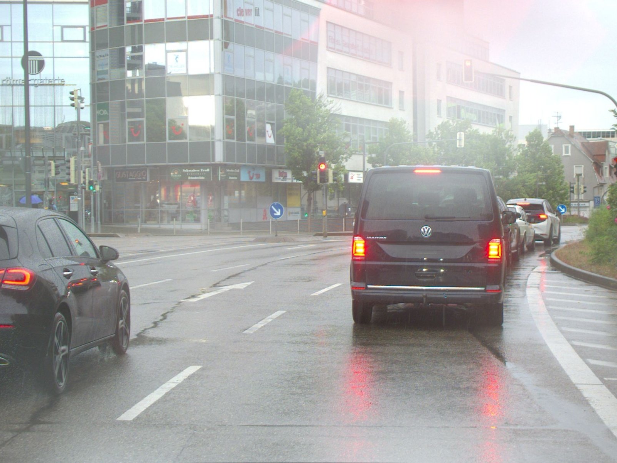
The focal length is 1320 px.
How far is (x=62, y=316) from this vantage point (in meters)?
9.82

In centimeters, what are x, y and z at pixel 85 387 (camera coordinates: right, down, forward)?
(-175, 121, 1034)

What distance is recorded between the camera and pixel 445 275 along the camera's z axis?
15418 mm

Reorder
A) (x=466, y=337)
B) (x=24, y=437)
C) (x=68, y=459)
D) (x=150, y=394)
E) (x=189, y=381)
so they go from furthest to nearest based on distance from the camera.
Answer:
1. (x=466, y=337)
2. (x=189, y=381)
3. (x=150, y=394)
4. (x=24, y=437)
5. (x=68, y=459)

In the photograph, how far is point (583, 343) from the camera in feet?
47.0

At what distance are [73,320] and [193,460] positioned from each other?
188 cm

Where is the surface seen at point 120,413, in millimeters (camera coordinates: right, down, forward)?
(-1322, 1268, 9272)

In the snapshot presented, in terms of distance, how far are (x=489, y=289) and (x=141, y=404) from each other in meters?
6.52

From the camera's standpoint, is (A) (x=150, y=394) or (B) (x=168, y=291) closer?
(A) (x=150, y=394)

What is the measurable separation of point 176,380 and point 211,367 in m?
0.95

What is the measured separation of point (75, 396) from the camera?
31.6 ft

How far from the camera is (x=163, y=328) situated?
1559 cm

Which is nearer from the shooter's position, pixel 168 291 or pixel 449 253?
pixel 449 253

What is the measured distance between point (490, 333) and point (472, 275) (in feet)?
2.29

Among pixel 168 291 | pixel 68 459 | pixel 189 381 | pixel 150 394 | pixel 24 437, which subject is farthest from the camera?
pixel 168 291

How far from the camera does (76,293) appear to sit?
935 cm

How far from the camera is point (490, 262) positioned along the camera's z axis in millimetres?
15329

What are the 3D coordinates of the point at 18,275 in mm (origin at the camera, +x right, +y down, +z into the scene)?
(-2072, 311, 9412)

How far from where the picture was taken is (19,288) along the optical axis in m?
9.29

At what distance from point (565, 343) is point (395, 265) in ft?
7.24

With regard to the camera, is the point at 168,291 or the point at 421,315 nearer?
the point at 421,315

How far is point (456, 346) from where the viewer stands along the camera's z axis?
15.3 m

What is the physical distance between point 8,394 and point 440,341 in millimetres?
6967
